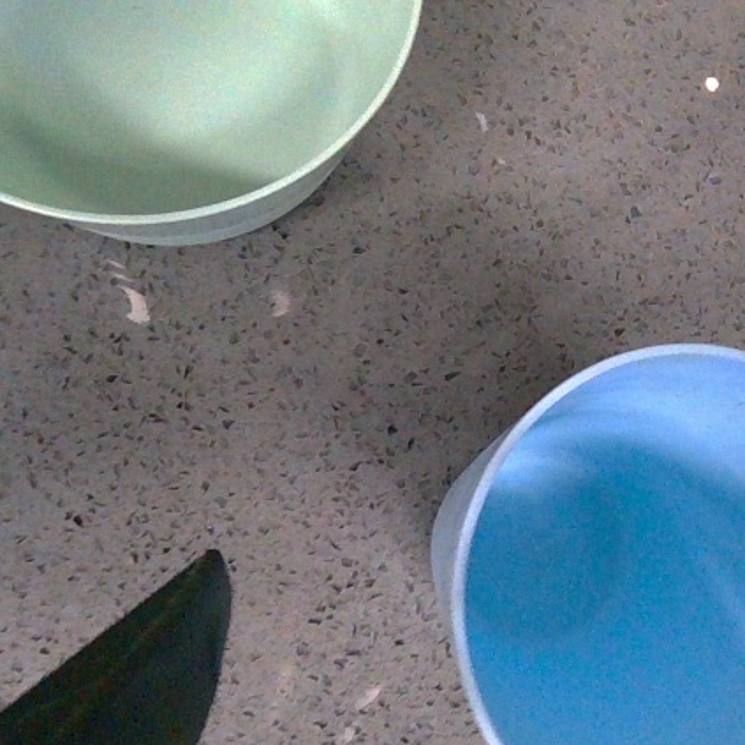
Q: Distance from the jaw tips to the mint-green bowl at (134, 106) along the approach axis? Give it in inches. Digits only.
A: 4.6
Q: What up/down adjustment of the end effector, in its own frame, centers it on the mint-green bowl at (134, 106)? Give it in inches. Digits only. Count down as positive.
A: -2.1
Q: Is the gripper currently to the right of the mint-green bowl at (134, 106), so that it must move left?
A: yes
